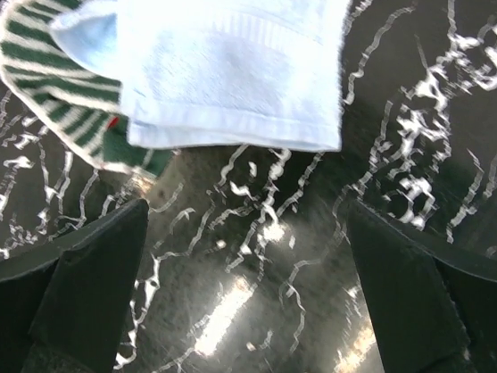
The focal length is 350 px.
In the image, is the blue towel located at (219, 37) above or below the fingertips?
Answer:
above
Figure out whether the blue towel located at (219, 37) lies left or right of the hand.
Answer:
left
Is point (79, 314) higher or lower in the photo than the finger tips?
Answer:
lower
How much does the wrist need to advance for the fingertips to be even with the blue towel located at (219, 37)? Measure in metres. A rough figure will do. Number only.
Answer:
0.13
